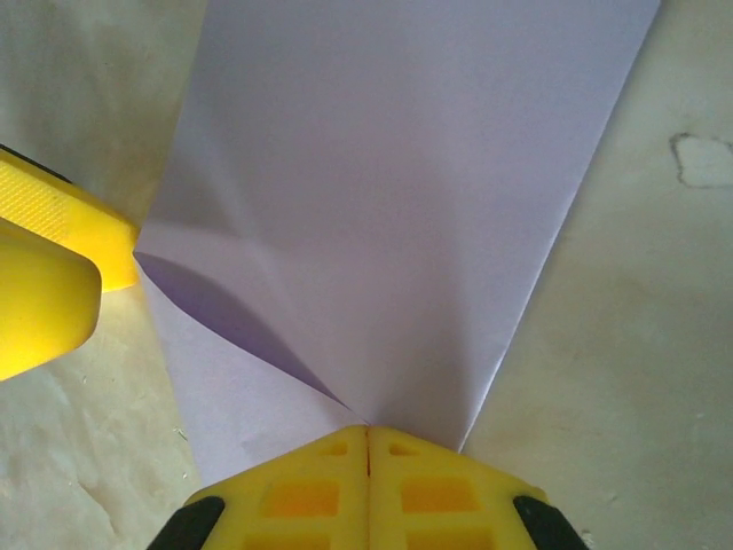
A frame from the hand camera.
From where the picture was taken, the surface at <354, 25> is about 9.1 centimetres away.
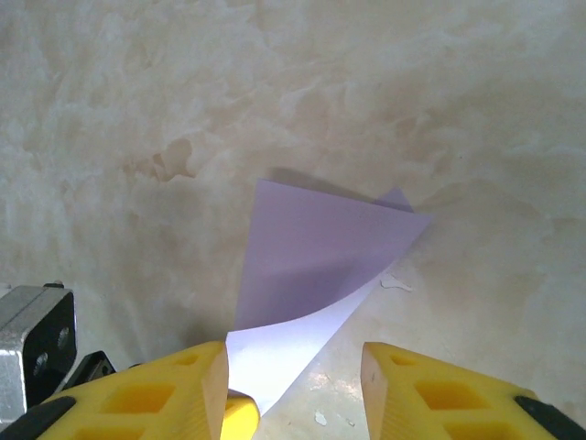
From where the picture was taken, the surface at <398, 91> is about 15.8 centimetres away.
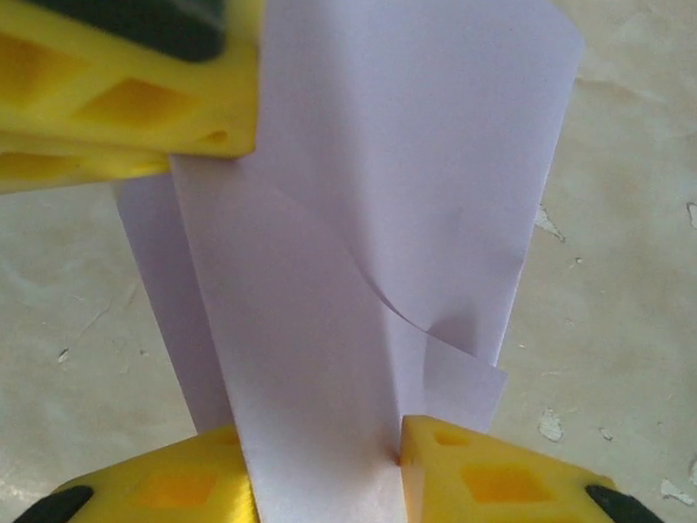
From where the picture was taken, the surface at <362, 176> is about 11.1 centimetres away.
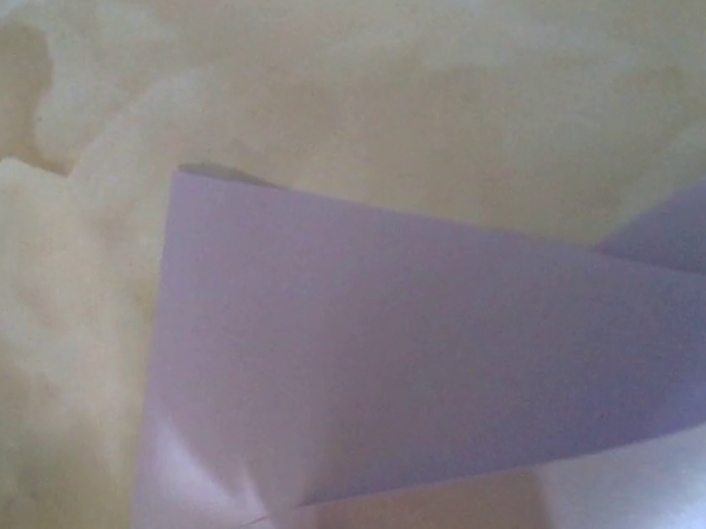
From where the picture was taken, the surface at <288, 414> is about 9.0 centimetres away.
